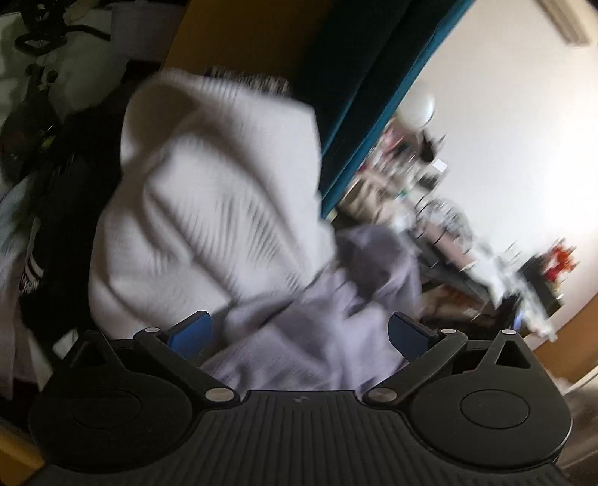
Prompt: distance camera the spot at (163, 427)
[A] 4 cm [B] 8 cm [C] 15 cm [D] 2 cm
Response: [A] 4 cm

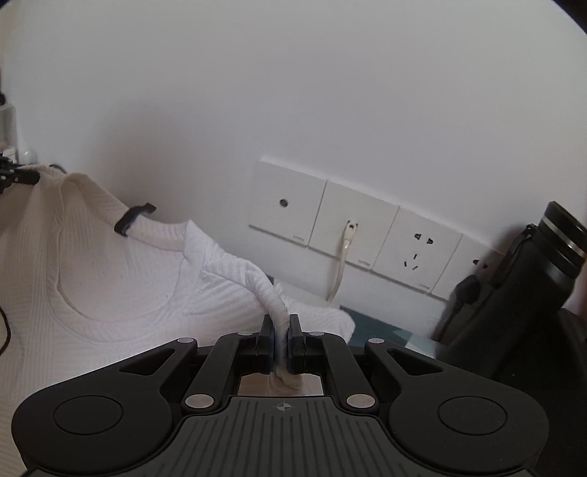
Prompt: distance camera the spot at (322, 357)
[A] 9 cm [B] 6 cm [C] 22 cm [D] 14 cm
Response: [A] 9 cm

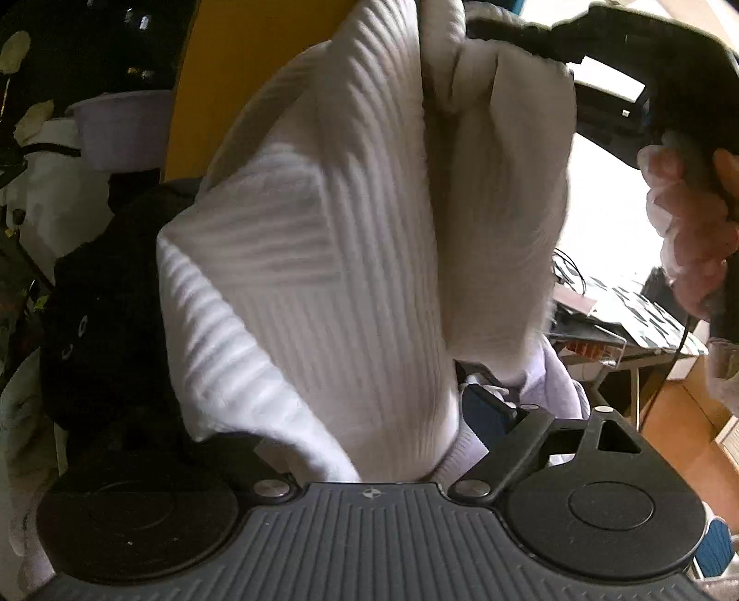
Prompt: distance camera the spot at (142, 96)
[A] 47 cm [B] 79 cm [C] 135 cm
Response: [A] 47 cm

